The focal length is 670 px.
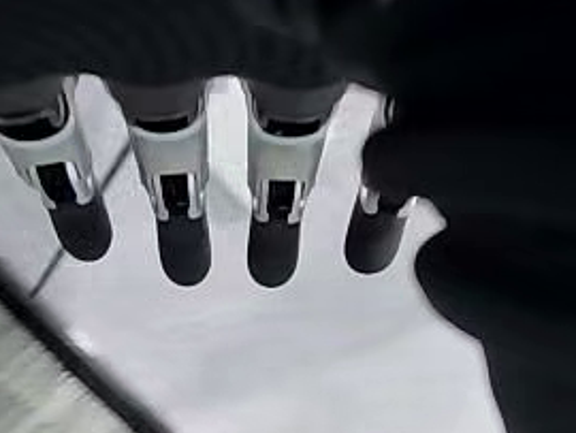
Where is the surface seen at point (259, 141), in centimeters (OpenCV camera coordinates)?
(-0.6, -1.5, 14.4)

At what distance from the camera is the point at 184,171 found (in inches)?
6.34

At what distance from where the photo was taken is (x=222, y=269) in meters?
0.574

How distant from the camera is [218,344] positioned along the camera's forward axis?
60.7 cm

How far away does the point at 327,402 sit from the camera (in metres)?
0.588

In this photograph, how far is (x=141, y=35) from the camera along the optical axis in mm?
75

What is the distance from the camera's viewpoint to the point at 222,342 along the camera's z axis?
1.984 feet

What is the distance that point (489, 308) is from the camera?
0.213ft

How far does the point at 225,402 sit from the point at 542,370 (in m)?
0.602

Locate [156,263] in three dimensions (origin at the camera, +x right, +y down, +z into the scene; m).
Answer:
(-0.119, 0.042, 0.598)

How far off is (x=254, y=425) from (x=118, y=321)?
0.172 metres

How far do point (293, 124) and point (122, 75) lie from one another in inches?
2.28

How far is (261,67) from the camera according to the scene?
0.258 ft

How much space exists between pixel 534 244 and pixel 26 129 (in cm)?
9.8

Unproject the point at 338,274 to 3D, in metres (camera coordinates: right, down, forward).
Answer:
(0.039, 0.046, 0.534)

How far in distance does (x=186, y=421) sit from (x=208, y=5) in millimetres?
645

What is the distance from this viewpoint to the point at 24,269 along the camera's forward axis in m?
0.660

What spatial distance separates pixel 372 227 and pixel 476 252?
0.106 m
